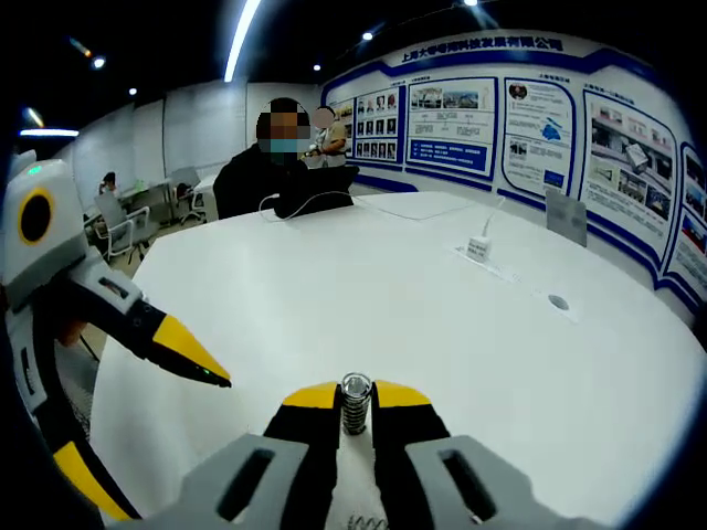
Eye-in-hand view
(1) How far are the spring at (356, 409) and pixel (400, 113) from each other?
A) 316 centimetres
B) 191 centimetres
Solution: A
(2) I want to know how far pixel (506, 119) is from the camera.
A) 69 centimetres
B) 141 centimetres
Solution: B
(3) When you look at this picture and think about how far things are from the camera, which would you say is nearer, pixel (400, 113) or the spring at (356, 409)?
A) pixel (400, 113)
B) the spring at (356, 409)
Solution: B
(4) How far from the camera would you say pixel (470, 416) is?
A) 6 centimetres
B) 1 centimetre
C) 3 centimetres
D) 14 centimetres
Solution: D
(5) Please report the distance between the lens and the pin at (356, 383).
A) 8 centimetres
B) 5 centimetres
C) 15 centimetres
D) 11 centimetres
Solution: D
(6) As seen in the photo, which lies farther from the camera: pixel (261, 296) or pixel (351, 138)?
A) pixel (351, 138)
B) pixel (261, 296)
Solution: A
(7) Tell me: pixel (441, 400) or pixel (212, 155), which is nearer the camera?
A) pixel (212, 155)
B) pixel (441, 400)
Solution: B
